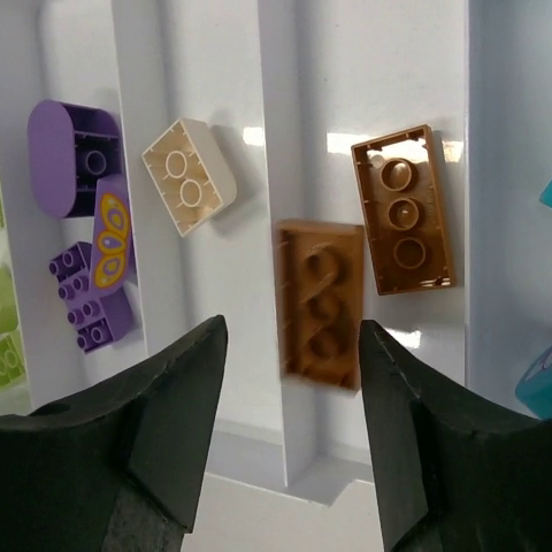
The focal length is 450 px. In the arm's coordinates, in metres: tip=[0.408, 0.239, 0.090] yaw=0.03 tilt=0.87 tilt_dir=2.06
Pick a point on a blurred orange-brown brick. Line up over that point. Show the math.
Blurred orange-brown brick: pixel (321, 301)
Where the gripper would land: (331, 312)
Error right in the image ≈ -0.004 m
Error up in the image ≈ 0.004 m
Image right, in the arm's axes = (cos(yaw), sin(yaw)) = (cos(0.03), sin(0.03)) = (1.000, 0.030)
Image up, in the arm's axes = (-sin(yaw), cos(yaw)) = (-0.030, 1.000)
Move = error right · image right + error up · image up = -0.004 · (1.000, 0.030) + 0.004 · (-0.030, 1.000) = (-0.004, 0.004) m
New position = tip + move = (0.408, 0.239) + (-0.004, 0.004) = (0.404, 0.243) m
Length of the move = √((-0.004)² + 0.004²) = 0.006 m
Lined up to begin with (within 0.02 m)? 0.006 < 0.02, so yes
